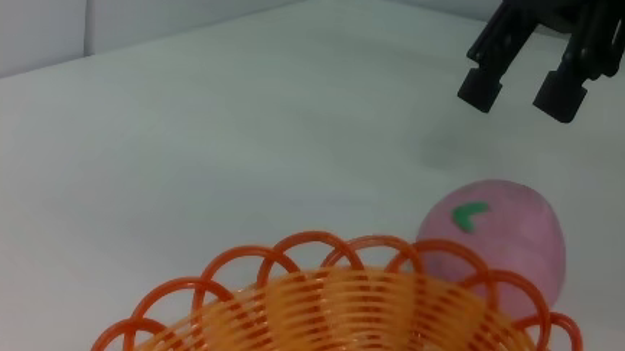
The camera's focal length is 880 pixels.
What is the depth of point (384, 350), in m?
0.33
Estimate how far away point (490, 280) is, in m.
0.34
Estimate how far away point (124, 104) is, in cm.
55.1
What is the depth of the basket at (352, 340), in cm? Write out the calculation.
Real size: about 16.2 cm
Edges: (113, 326), (575, 326)
Size in pixels = 575 - 113 = 462 px
Distance = focal length * real size / size in pixels = 880 * 16.2 / 462 = 30.9 cm
